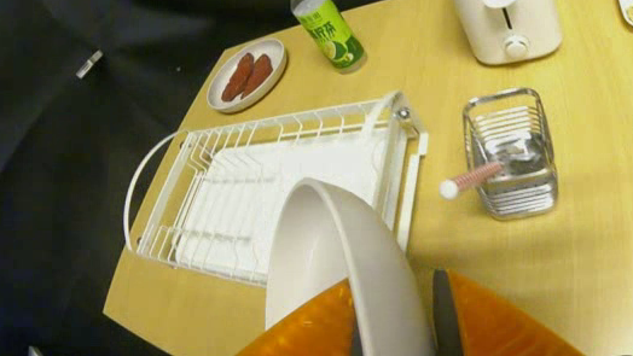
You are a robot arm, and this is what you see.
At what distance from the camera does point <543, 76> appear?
Approx. 40.9 cm.
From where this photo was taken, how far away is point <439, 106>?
Approx. 47.8 cm.
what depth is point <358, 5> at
Approx. 77.9 cm.
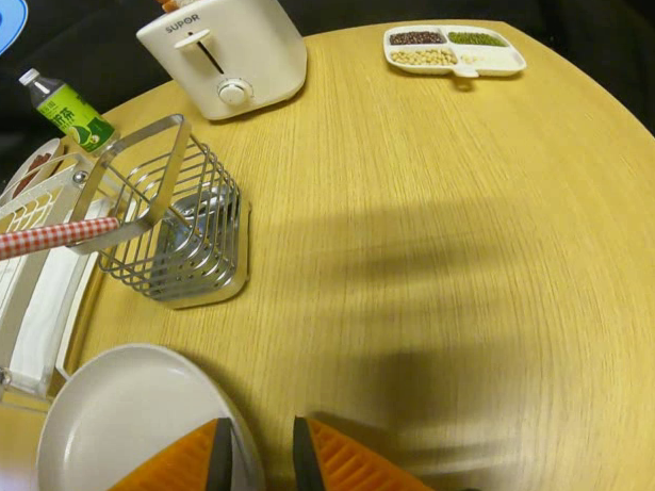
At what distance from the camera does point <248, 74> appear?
Approx. 30.1 cm.
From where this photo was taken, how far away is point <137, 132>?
Approx. 19.6 cm.
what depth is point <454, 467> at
Approx. 12.8 cm.
